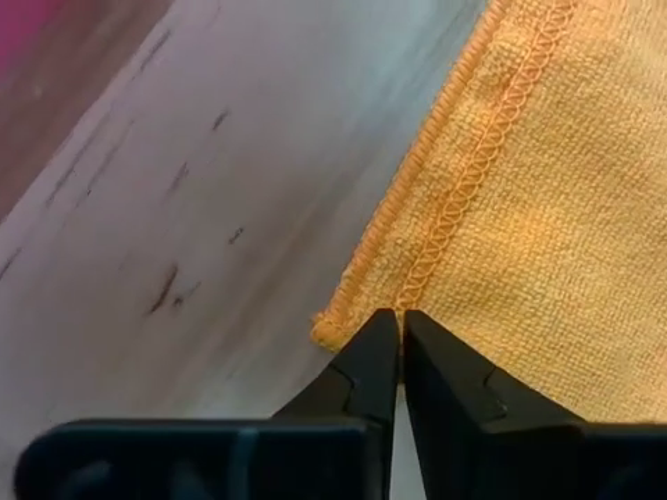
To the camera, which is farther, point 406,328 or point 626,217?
point 626,217

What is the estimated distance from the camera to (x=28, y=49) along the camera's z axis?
0.340 feet

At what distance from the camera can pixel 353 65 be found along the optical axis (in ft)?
0.37

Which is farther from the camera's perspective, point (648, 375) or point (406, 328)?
point (648, 375)

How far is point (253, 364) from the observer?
0.375 feet

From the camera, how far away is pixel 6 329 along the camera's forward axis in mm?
107

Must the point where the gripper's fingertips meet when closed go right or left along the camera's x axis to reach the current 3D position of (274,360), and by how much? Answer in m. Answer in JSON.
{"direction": "left", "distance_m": 0.033}

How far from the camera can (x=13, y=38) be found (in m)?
0.10

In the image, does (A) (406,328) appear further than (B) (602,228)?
No

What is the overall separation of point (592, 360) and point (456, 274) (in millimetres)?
46

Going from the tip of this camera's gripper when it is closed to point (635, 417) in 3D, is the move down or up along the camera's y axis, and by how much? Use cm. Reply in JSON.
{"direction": "down", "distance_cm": 2.6}

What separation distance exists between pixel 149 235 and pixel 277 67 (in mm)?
50

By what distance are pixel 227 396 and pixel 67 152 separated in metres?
0.07

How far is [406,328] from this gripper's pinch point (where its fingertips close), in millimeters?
17

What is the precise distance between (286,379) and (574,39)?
4.54 inches

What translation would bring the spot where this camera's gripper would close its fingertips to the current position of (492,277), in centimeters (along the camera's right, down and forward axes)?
(2.3, -1.3, 0.4)

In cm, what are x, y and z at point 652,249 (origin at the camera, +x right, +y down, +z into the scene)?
(8.8, 0.0, 11.7)

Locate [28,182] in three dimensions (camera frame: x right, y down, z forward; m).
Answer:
(-0.068, -0.015, 0.106)

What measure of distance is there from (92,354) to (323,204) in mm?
65

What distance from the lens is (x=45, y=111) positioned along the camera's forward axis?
0.10 meters

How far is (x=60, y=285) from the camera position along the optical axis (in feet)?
0.35

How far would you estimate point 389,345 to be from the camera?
82mm

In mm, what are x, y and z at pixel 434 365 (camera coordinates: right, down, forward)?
(17, 19, 73)

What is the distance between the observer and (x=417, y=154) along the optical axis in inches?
4.44

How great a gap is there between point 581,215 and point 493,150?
0.098 ft
